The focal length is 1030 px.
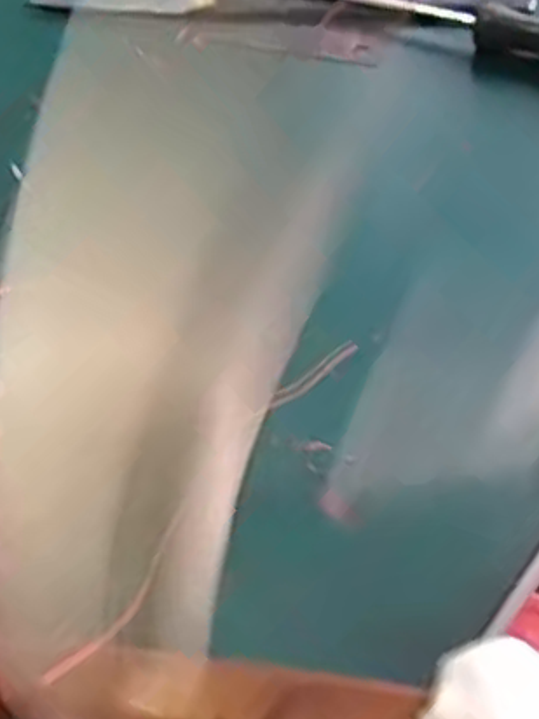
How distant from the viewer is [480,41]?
0.524 m

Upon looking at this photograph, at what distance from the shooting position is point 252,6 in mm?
562

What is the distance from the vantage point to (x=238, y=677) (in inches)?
10.29

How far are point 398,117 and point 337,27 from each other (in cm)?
5.8

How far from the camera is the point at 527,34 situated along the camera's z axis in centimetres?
51.5

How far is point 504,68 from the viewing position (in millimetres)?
526

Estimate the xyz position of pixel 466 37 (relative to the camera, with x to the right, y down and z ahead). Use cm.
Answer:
(10.1, -16.4, 52.7)

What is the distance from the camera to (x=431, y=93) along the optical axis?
0.540 metres

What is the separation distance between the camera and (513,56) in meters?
0.522

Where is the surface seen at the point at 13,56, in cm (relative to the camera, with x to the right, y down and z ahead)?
(-14.0, -16.6, 57.3)

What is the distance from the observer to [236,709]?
258mm

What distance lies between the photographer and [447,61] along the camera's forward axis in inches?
21.03

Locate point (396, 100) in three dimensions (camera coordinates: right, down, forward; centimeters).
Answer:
(6.7, -13.6, 54.4)
